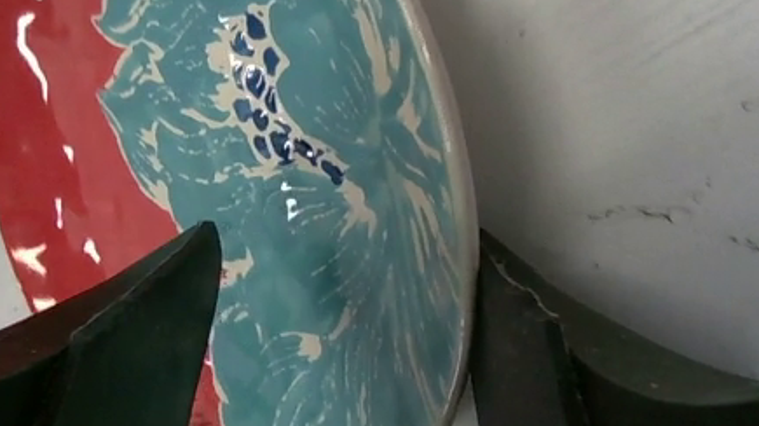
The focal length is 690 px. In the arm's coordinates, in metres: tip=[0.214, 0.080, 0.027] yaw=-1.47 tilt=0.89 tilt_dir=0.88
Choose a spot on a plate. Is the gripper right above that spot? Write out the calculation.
Plate: at (199, 44)
Spot straight below the gripper: (350, 240)
Offset right in the image ≈ -0.048 m
Offset up in the image ≈ 0.039 m
Image right, in the arm's axes = (cos(yaw), sin(yaw)) = (cos(-1.47), sin(-1.47)) = (0.101, -0.995)
Image up, in the arm's axes = (-sin(yaw), cos(yaw)) = (0.995, 0.101)
Move = offset right * image right + offset up * image up = -0.048 * (0.101, -0.995) + 0.039 * (0.995, 0.101) = (0.034, 0.052) m
New position = tip + move = (0.214, 0.080) + (0.034, 0.052) = (0.248, 0.132) m
Length of the move = sqrt(0.034^2 + 0.052^2) = 0.062 m
Lined up (within 0.02 m)? 0.062 >= 0.02, so no
